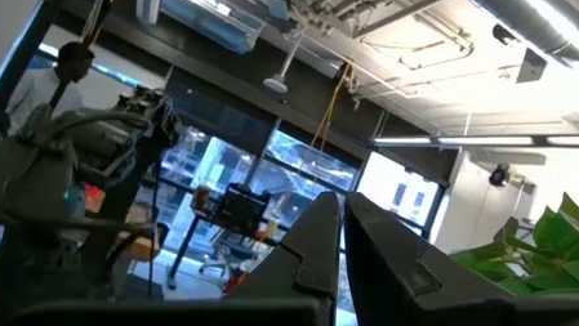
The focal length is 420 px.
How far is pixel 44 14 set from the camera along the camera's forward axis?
2514 millimetres

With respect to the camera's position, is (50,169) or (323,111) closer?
(50,169)

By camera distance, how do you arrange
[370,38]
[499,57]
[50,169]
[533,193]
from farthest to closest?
[533,193]
[370,38]
[499,57]
[50,169]

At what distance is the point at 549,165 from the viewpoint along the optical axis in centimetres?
419.2

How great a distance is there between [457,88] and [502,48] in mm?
762

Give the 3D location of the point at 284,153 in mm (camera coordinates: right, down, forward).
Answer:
(-53, -111, 4940)

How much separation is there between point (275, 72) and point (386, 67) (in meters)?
1.346

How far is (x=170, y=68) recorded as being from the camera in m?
4.730

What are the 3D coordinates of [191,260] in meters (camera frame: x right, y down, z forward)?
(-0.952, 0.954, 4.218)

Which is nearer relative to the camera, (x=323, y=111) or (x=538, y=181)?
(x=538, y=181)

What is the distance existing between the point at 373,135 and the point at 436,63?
4.748 feet

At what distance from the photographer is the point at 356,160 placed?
509.2cm

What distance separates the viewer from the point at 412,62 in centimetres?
397.2

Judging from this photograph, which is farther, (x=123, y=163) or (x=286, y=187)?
(x=286, y=187)

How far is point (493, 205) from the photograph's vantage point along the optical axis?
486.1 cm

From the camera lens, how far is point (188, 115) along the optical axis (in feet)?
15.568

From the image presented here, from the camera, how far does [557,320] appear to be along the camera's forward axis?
0.115 feet

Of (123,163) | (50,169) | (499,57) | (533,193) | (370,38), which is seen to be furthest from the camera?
(533,193)

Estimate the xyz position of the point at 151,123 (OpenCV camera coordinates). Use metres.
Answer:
(-0.173, -0.051, 0.536)

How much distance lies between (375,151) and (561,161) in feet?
6.413

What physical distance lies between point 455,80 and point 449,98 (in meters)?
0.410

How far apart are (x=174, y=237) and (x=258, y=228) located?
2.840 feet

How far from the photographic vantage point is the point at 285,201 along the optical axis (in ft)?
16.194
